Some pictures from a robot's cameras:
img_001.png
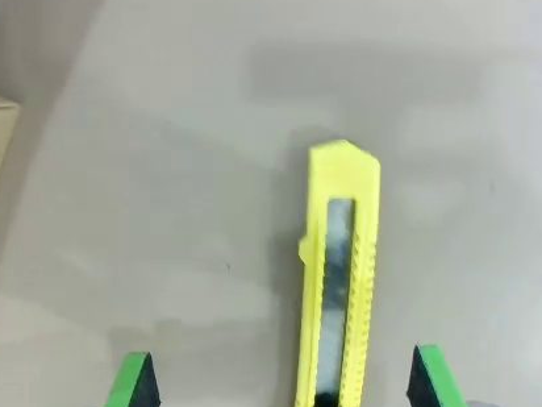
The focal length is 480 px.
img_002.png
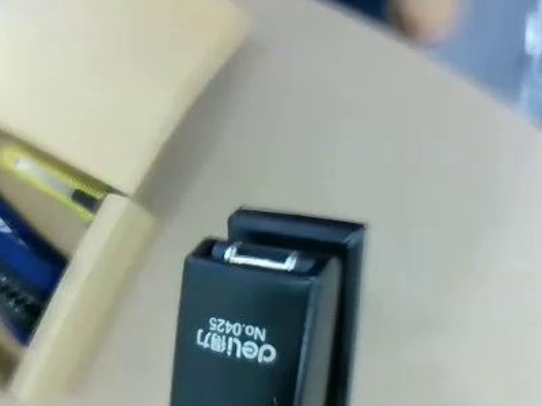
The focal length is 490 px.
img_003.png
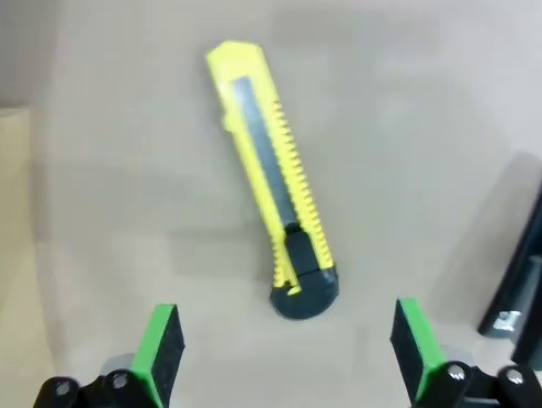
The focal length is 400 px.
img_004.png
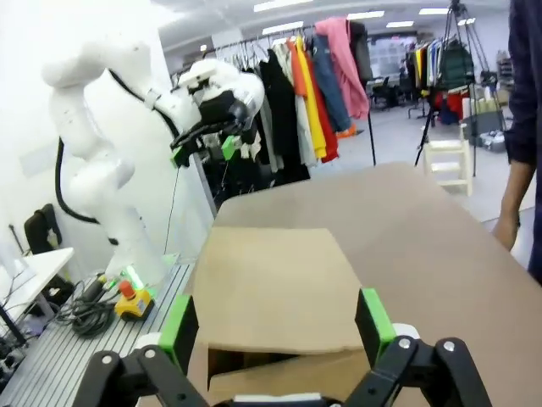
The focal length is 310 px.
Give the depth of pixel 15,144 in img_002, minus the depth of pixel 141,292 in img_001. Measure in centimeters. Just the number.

28.7

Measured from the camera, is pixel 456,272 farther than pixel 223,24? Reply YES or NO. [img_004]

NO

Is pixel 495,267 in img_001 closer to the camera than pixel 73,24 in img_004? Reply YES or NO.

YES

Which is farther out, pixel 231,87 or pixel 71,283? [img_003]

pixel 71,283

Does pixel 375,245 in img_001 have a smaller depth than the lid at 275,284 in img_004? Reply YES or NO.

YES

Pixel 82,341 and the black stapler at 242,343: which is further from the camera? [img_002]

pixel 82,341

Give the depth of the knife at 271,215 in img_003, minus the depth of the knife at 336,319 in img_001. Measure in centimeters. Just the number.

2.9

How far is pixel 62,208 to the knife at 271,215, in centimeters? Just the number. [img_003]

11.3

